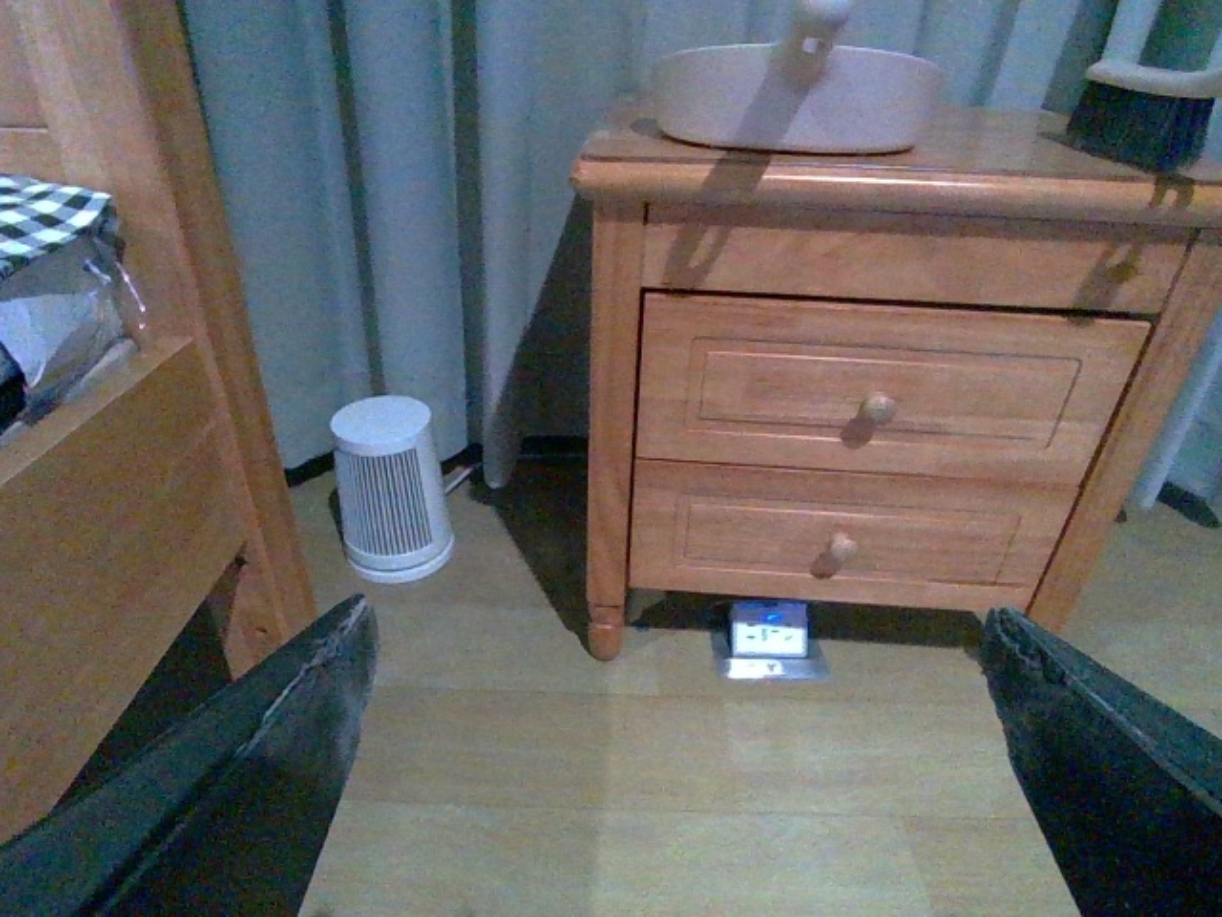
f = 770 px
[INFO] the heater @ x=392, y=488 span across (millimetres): 119
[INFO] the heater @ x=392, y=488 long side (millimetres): 219
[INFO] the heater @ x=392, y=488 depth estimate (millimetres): 855
